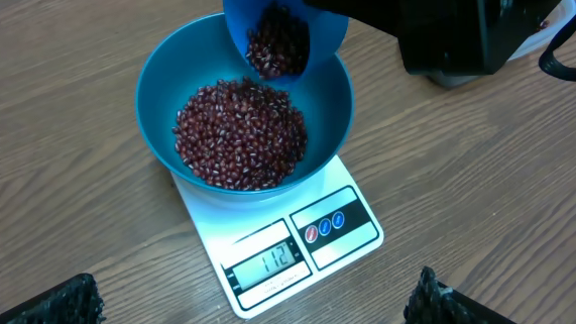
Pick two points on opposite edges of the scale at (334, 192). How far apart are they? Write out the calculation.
Real size ~ 15.2 cm
Edge pixels: (205, 249), (354, 181)
Size in pixels = sqrt((354 - 205)**2 + (249 - 181)**2) = 164 px
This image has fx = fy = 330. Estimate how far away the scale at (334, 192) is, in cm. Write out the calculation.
Distance from the camera = focal length * real size / size in pixels = 330 * 15.2 / 164 = 30.6 cm
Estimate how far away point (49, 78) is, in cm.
37.1
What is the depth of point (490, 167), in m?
0.35
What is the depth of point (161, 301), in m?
0.28
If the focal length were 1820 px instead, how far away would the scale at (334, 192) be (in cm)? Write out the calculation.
Distance from the camera = focal length * real size / size in pixels = 1820 * 15.2 / 164 = 168.7 cm
